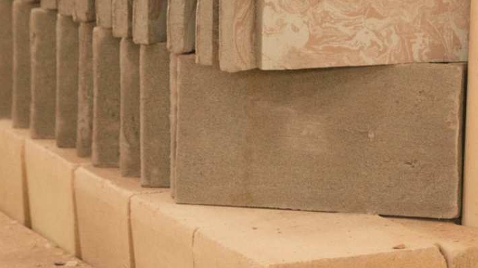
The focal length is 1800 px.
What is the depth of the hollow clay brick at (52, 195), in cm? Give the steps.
Edges: (27, 138), (75, 254)
Actual size ~ 31.5 cm
Apparent size = sqrt((75 - 27)**2 + (254 - 138)**2) = 126 px
Depth = focal length * actual size / apparent size = 1800 * 31.5 / 126 = 450.0 cm
